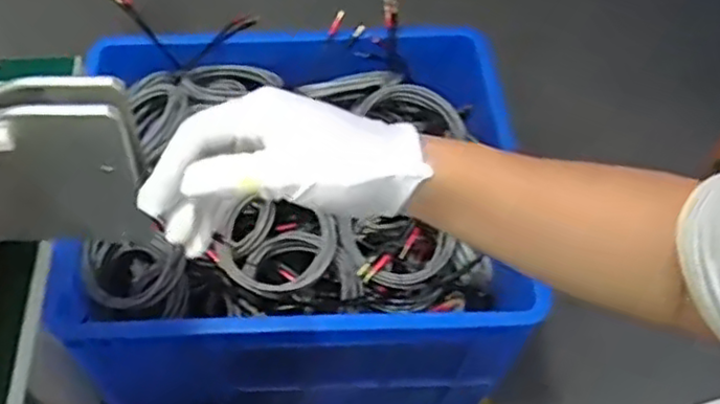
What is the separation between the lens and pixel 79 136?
321 millimetres

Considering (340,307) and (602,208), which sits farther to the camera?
(340,307)

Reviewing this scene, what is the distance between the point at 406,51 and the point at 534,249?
0.701m

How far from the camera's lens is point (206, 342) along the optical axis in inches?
31.82

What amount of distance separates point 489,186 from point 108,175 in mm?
197

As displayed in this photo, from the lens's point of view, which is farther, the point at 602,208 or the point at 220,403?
the point at 220,403

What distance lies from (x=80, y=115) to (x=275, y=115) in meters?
0.097

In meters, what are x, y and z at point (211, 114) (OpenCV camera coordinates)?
(-0.076, -0.045, 0.355)

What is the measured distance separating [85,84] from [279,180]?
0.333 feet

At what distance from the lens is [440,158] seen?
37.7 cm

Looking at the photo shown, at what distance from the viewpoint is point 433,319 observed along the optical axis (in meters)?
0.815

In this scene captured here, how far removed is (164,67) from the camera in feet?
3.411

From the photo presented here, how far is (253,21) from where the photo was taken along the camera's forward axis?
1.056m

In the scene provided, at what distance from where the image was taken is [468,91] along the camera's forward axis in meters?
1.062

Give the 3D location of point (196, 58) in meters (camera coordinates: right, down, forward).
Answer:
(-0.247, -0.216, 1.042)

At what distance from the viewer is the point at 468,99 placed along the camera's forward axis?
1074mm

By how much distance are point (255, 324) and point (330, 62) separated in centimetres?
42.6

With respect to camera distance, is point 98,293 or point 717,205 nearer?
point 717,205

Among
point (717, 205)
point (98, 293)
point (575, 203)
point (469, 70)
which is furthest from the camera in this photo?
point (469, 70)

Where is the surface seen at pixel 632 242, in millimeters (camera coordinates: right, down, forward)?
(146, 22, 398)

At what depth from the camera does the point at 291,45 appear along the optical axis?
102.5cm

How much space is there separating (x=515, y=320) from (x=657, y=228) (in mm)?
416

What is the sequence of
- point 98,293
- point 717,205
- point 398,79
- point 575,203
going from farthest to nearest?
point 398,79, point 98,293, point 575,203, point 717,205
